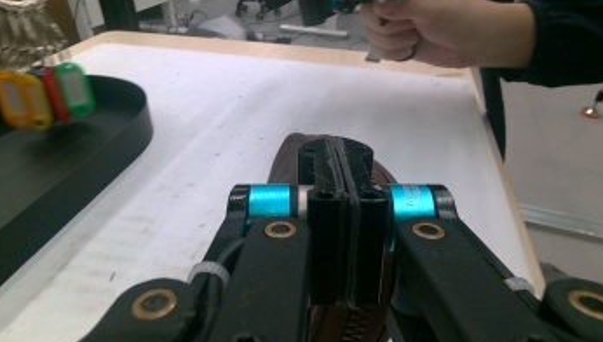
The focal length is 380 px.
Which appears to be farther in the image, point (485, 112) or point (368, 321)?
point (485, 112)

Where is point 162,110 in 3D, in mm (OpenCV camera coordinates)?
(-135, -59, 367)

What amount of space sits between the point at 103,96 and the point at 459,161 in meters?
0.330

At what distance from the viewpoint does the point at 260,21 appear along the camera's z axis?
2.873 m

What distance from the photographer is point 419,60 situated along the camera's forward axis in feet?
1.181

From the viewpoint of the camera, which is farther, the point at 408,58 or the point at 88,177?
the point at 408,58

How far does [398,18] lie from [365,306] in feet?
0.925

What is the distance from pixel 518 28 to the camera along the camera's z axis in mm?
322

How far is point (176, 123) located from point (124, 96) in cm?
5.7

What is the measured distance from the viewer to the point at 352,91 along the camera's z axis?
0.413 metres

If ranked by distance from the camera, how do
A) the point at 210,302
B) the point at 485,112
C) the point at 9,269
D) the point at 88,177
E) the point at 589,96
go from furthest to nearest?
the point at 589,96
the point at 485,112
the point at 88,177
the point at 9,269
the point at 210,302

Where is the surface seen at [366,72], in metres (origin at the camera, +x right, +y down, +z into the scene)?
(0.079, -0.119, 0.456)

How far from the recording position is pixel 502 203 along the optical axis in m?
0.269

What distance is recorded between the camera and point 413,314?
7.8cm

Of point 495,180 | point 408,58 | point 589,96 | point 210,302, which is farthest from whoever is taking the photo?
point 589,96

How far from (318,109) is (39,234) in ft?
0.830

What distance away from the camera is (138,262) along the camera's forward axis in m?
0.218

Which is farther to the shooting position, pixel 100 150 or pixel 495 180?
pixel 495 180

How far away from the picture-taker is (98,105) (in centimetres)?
36.2

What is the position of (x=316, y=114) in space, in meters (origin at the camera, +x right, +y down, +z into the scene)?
(0.014, -0.055, 0.369)

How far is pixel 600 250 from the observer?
1121 millimetres

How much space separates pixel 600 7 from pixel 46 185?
45.8 centimetres

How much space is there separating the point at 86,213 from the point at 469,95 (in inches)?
14.98
